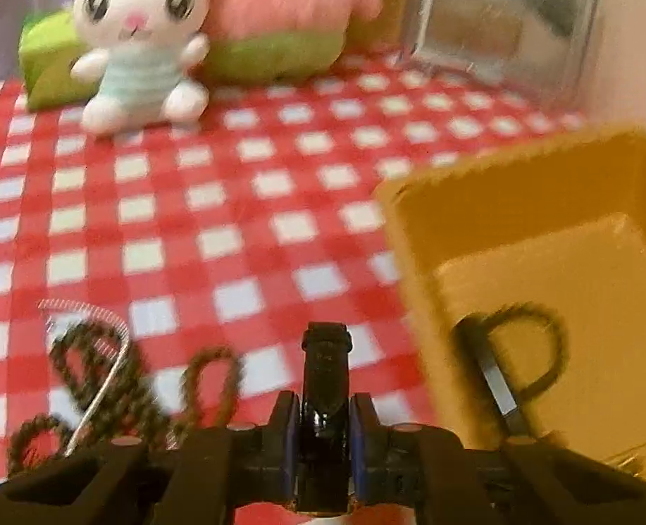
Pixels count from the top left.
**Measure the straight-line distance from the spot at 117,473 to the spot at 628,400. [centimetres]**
28.0 centimetres

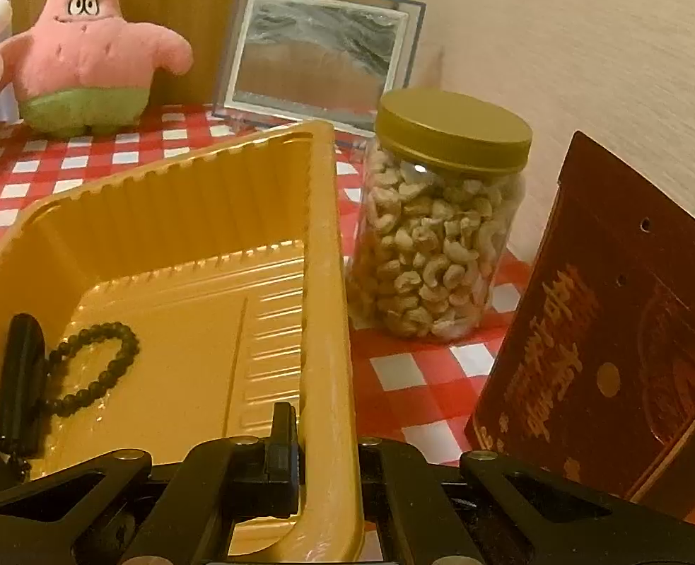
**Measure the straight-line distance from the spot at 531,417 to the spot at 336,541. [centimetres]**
14.6 centimetres

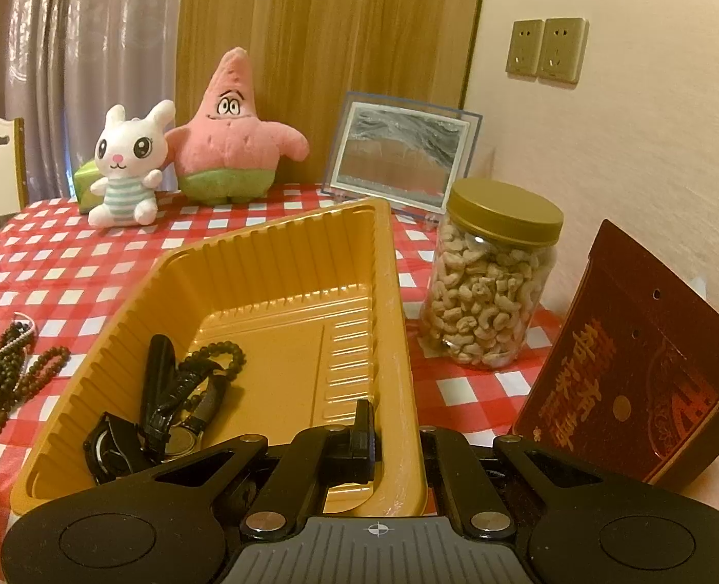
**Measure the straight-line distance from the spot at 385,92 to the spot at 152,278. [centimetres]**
49.9 centimetres

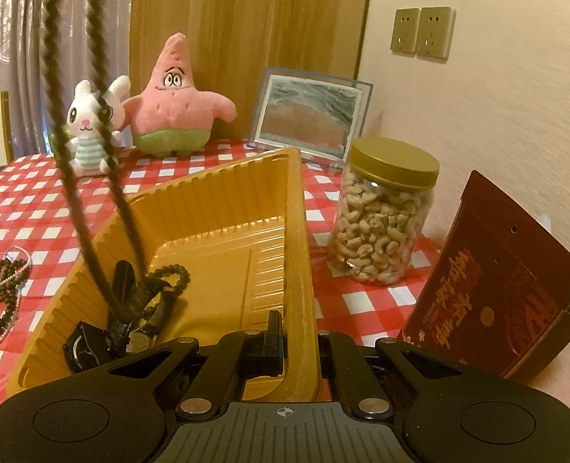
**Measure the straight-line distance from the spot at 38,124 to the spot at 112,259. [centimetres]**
154.0 centimetres

